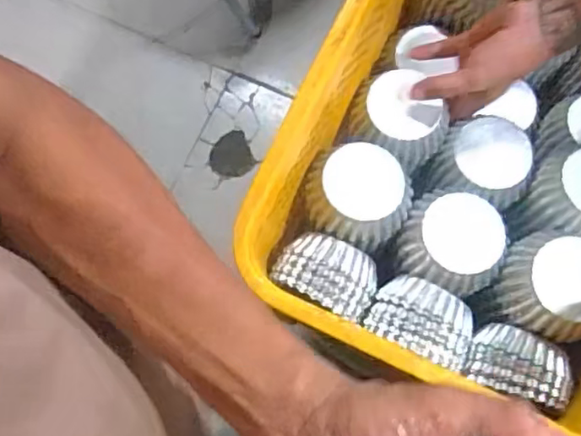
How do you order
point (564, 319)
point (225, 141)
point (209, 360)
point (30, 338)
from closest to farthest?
point (30, 338), point (209, 360), point (564, 319), point (225, 141)

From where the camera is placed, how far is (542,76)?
2.528 feet

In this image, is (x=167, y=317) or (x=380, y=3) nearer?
(x=167, y=317)

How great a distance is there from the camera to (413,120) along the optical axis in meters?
0.622

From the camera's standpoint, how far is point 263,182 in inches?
19.14

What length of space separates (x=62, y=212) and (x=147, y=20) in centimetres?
121.8

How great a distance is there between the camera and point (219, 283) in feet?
1.015

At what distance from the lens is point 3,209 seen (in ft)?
1.036

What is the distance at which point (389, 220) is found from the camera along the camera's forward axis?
22.54 inches

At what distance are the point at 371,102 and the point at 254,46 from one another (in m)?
0.879

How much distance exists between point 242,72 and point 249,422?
1.240 metres

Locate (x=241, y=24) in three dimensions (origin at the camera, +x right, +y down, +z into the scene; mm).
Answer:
(-114, -447, 1416)

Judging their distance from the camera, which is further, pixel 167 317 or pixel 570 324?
pixel 570 324

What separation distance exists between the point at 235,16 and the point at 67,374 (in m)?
1.243

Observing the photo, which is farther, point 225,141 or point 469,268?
point 225,141

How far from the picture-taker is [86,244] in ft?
1.011

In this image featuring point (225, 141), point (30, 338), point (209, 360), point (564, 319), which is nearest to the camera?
point (30, 338)

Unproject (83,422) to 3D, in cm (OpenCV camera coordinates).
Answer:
(-9.6, 9.4, 28.4)

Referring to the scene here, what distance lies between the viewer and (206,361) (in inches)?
11.82

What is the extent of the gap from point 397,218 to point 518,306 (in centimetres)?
13.6

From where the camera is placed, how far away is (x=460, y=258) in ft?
1.859

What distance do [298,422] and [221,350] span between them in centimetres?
5.0

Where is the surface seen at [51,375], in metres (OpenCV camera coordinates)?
(-0.105, 0.069, 0.270)
